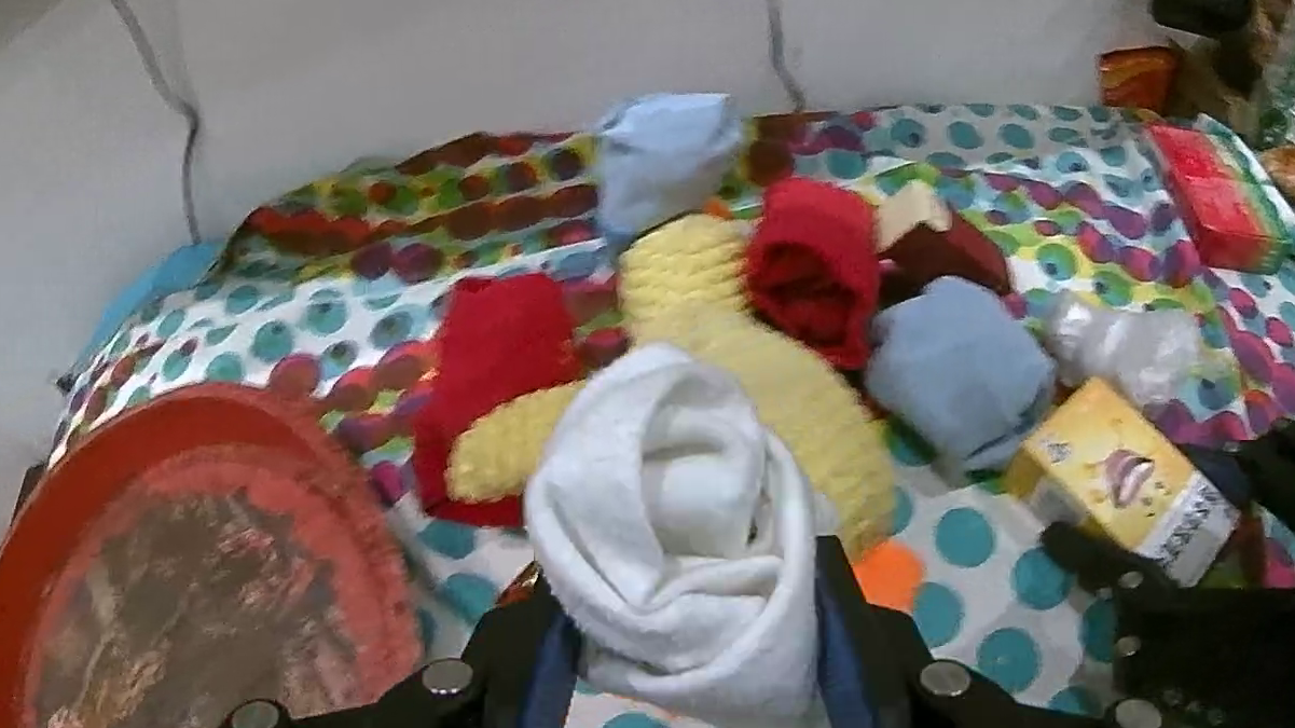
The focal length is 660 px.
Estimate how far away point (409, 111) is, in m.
0.340
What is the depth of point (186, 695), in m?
0.199
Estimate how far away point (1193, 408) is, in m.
0.241
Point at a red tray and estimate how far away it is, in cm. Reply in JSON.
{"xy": [166, 600], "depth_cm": 22.8}
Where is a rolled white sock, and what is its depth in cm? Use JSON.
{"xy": [686, 524], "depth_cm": 8.7}
